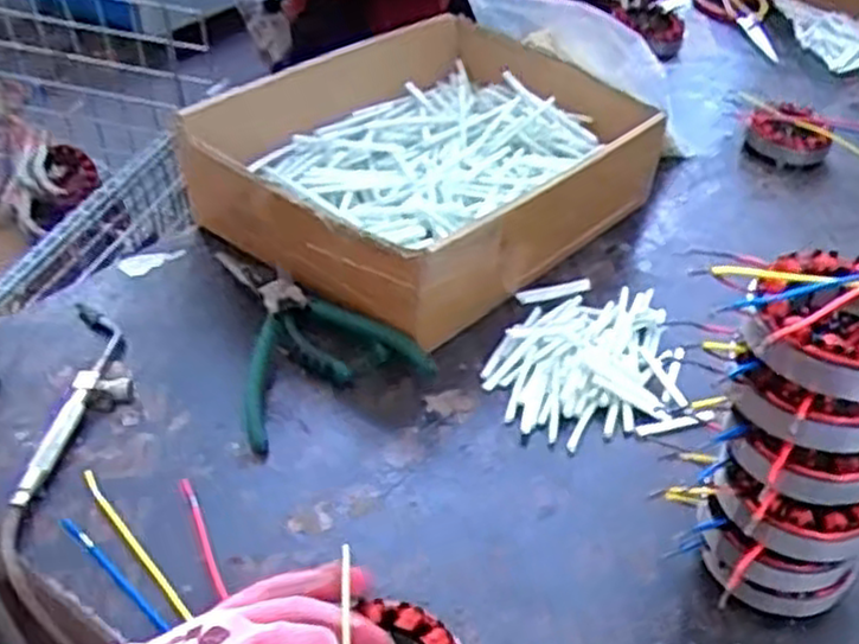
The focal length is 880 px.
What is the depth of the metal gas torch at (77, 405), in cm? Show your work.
Endpoints: (95, 308), (24, 510)
True span ≈ 13.3 cm
Apparent span = √((95 - 24)² + (510 - 308)²) = 214 px
Distance from the camera = focal length × true span / apparent span = 880 × 13.3 / 214 = 54.7 cm
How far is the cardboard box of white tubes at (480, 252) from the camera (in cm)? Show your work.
Endpoints: (178, 155), (665, 122)
True span ≈ 40.5 cm
Apparent span = √((665 - 178)² + (155 - 122)²) = 488 px
Distance from the camera = focal length × true span / apparent span = 880 × 40.5 / 488 = 73.0 cm
